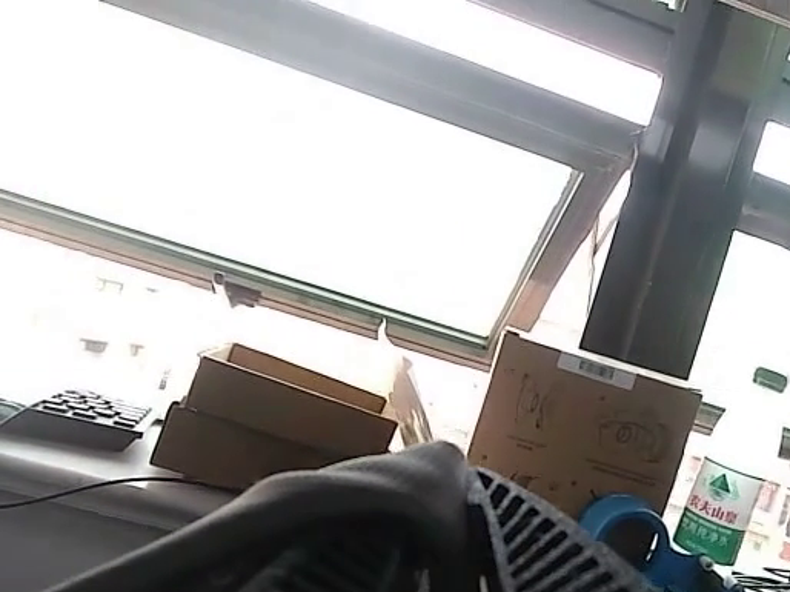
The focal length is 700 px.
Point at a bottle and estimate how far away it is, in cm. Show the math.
Pixel: (718, 515)
Edge pixels: (702, 552), (774, 372)
Span in pixels = sqrt((774 - 702)^2 + (552 - 372)^2) = 194 px
Real span ≈ 15.5 cm
Depth = focal length * real span / span in pixels = 700 * 15.5 / 194 = 55.9 cm
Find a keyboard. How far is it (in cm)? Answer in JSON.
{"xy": [77, 415], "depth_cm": 57.8}
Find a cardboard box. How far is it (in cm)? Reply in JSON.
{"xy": [592, 422], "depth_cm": 56.9}
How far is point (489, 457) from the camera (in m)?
0.585
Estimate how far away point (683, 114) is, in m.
0.633
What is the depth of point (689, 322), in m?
0.646
